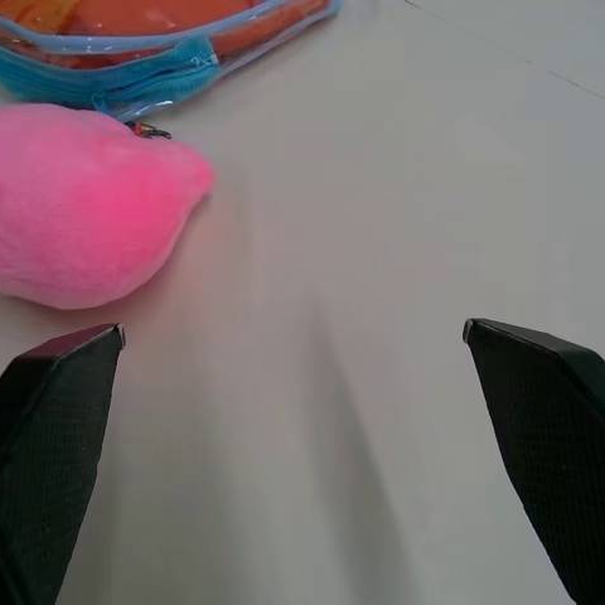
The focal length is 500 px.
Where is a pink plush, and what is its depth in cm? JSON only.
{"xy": [44, 202], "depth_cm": 14.1}
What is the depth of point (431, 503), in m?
0.135
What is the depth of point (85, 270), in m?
0.143
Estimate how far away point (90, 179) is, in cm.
14.5
